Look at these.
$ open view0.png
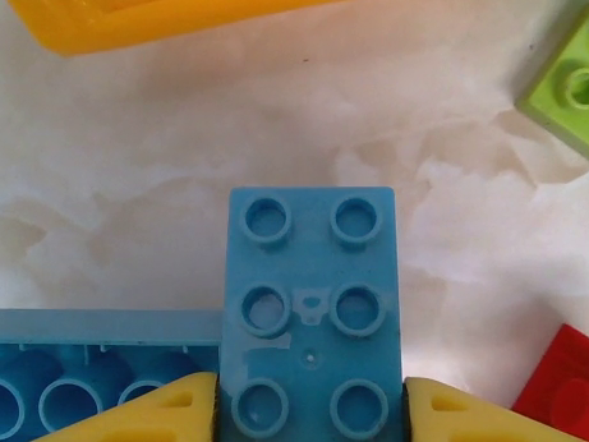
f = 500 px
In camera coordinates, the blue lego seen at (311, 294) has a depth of 8.3 centimetres.
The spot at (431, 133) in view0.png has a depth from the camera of 12.7 centimetres.
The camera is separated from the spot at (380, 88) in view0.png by 12.7 centimetres.
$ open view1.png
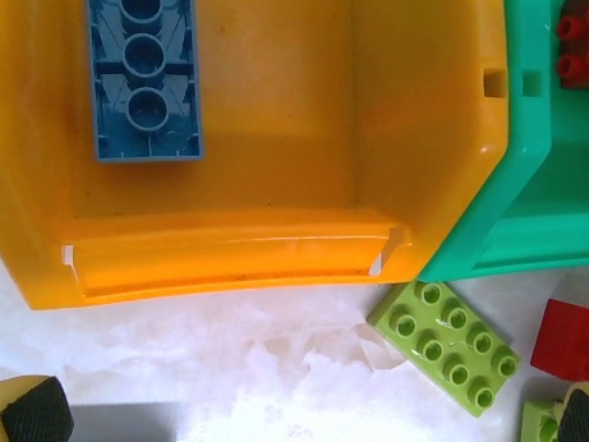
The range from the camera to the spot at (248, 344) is 18.9 centimetres.
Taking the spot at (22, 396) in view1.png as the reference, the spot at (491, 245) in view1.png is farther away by 8.5 centimetres.
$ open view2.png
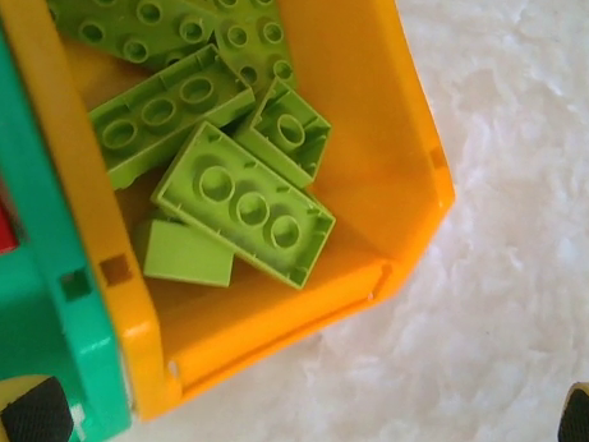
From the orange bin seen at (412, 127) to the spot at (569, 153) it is 21.4 centimetres.
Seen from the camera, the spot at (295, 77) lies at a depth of 21.4 centimetres.
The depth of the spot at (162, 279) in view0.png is 13.4 centimetres.
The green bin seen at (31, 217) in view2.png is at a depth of 11.9 centimetres.
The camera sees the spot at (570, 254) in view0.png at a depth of 12.7 centimetres.
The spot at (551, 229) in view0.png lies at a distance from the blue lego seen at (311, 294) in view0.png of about 7.7 centimetres.
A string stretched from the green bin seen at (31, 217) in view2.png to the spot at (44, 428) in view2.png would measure 5.2 centimetres.
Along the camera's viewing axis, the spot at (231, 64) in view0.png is 12.9 centimetres out.
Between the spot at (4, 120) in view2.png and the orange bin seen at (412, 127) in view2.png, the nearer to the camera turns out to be the spot at (4, 120) in view2.png.
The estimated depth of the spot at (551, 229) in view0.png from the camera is 12.7 centimetres.
